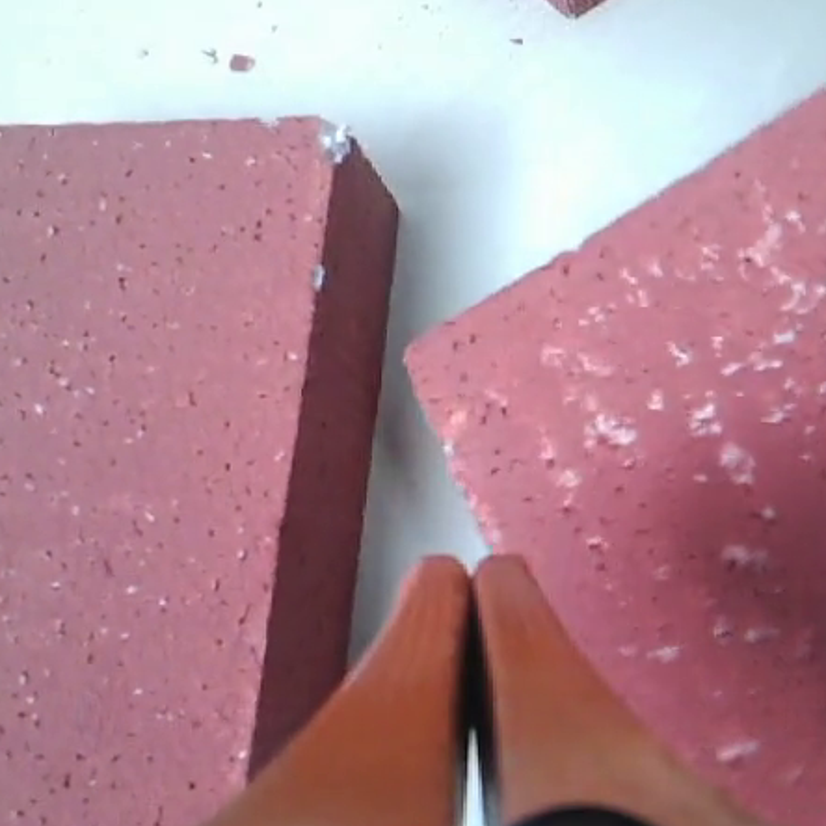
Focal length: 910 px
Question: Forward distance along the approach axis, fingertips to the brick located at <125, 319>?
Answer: 0.094 m

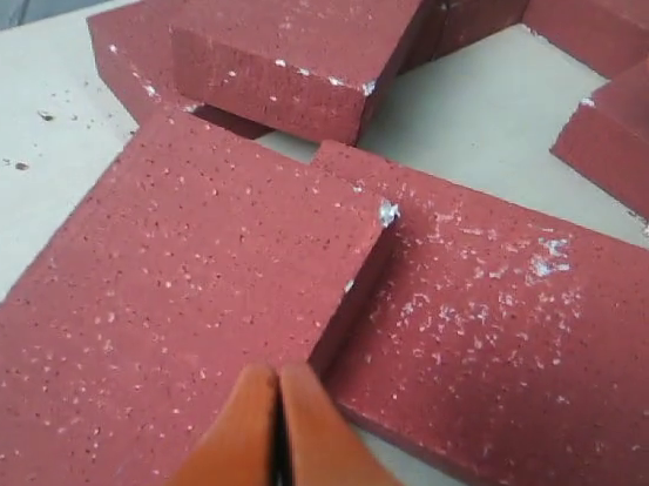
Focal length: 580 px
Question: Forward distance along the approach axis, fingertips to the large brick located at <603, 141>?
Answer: 0.278 m

